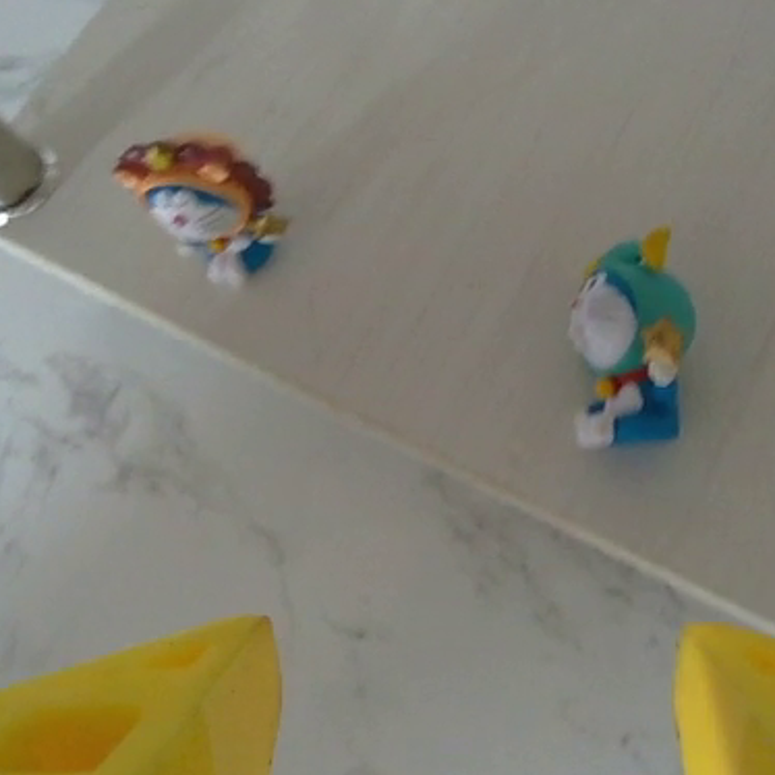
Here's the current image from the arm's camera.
Query: From the camera's view, is the claim 'the teal-capped figurine @ (630, 320) is not right of the orange-topped figurine @ (197, 185)' mistaken?
A: yes
B: no
Result: A: yes
Query: A scanner reads this picture one horizontal line at a time, beginning with the bottom line. Which of the teal-capped figurine @ (630, 320) or the orange-topped figurine @ (197, 185) does it reach first?
A: the orange-topped figurine
B: the teal-capped figurine
Result: B: the teal-capped figurine
Query: Should someone who says the orange-topped figurine @ (197, 185) appears left of the gripper in the wrist camera view be corrected?
A: no
B: yes
Result: A: no
